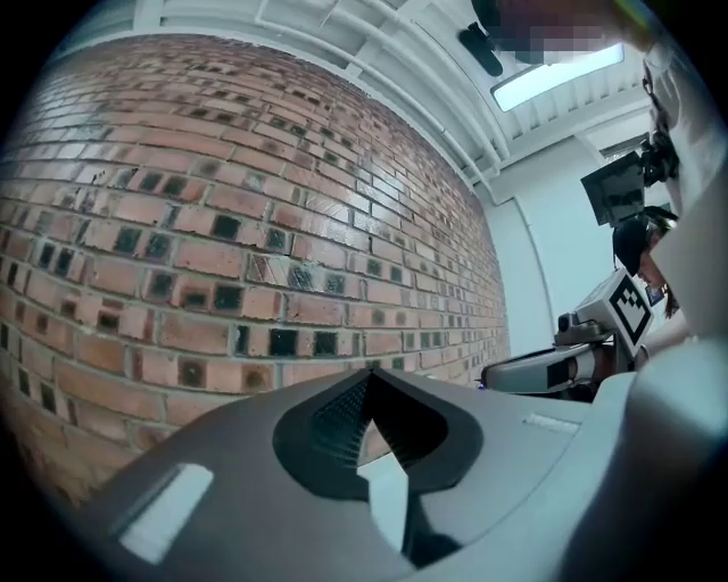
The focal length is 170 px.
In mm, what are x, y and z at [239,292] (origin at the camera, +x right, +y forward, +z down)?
(-203, 240, 7)

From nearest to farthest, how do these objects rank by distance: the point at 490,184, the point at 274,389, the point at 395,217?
the point at 274,389 → the point at 395,217 → the point at 490,184

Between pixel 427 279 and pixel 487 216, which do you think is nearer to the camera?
pixel 427 279

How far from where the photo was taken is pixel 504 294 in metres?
1.247

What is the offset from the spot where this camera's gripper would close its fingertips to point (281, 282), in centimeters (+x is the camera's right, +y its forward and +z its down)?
(-15.6, 17.5, -6.3)

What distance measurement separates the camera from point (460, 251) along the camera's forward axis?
2.609 feet

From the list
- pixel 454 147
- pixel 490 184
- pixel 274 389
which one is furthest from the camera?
pixel 490 184

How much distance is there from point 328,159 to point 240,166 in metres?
0.234

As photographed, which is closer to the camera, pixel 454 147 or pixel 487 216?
pixel 454 147

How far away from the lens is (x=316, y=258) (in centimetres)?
33.5

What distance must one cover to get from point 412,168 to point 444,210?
0.868 feet

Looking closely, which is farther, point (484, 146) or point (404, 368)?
point (484, 146)

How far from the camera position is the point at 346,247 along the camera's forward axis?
0.384 meters

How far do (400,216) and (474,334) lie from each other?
25.07 inches

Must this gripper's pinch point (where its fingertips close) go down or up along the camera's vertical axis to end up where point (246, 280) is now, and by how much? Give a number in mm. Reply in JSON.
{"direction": "up", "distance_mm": 66}

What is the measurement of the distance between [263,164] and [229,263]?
0.778 ft

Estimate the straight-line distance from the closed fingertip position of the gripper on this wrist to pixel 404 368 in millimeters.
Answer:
357

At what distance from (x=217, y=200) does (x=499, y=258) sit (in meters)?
1.845

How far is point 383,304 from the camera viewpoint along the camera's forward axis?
1.371ft

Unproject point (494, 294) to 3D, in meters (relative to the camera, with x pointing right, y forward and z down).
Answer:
(0.907, 1.047, 0.049)

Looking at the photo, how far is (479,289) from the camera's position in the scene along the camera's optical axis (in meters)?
0.868

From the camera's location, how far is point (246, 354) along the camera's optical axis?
22.9 centimetres

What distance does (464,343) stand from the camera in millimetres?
643

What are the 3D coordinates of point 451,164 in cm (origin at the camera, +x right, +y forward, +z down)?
(74.6, 121.8, -108.5)

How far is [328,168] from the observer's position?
39.8 centimetres

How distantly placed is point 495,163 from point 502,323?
151.4 cm

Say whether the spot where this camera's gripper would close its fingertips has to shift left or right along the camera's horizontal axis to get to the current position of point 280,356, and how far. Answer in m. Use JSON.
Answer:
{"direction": "left", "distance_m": 0.151}
